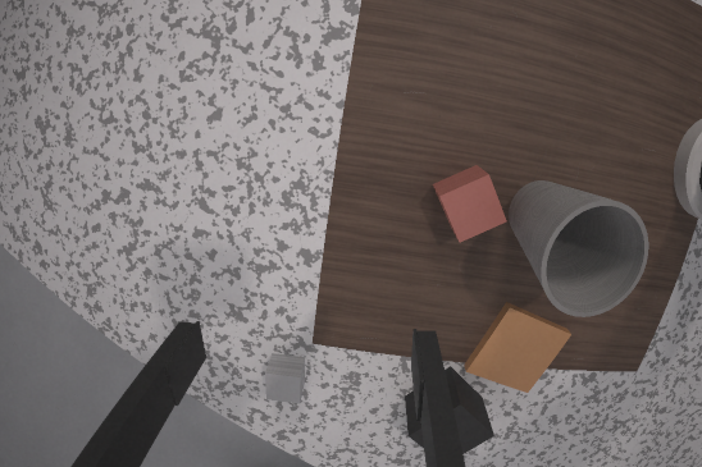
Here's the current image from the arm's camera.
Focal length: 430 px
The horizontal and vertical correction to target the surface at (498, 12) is 10.8 centimeters to the right and 14.7 centimeters up.
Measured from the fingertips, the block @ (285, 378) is 18.9 centimeters away.
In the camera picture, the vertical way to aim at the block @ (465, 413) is down.
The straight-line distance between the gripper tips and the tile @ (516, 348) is 23.6 centimeters.
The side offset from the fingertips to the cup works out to 16.8 centimeters to the right.
